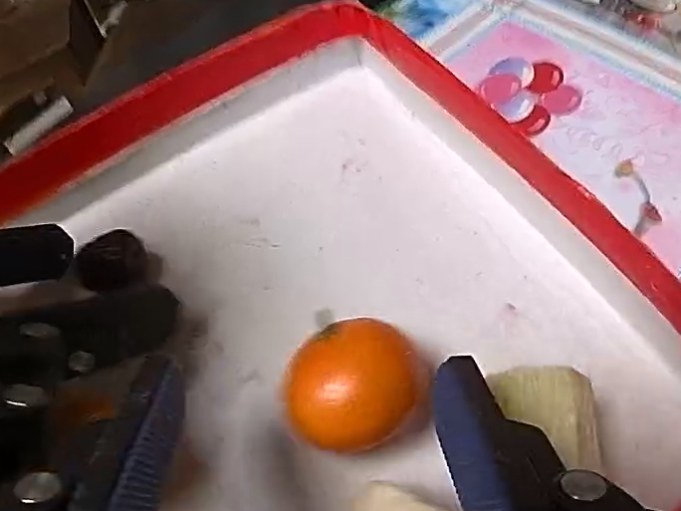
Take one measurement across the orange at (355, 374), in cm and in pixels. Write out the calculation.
Physical span ≈ 3.2 cm
Edge pixels: (355, 319), (355, 453)
Span in pixels = 453 - 319 = 134 px
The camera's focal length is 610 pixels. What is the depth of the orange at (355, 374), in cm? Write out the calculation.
Distance from the camera = focal length · physical span / span in pixels = 610 · 3.2 / 134 = 14.6 cm
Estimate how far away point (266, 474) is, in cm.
14.9
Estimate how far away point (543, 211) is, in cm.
17.1
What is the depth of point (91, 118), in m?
0.209
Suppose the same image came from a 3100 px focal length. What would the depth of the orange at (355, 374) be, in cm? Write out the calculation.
Distance from the camera = focal length · physical span / span in pixels = 3100 · 3.2 / 134 = 74.0 cm
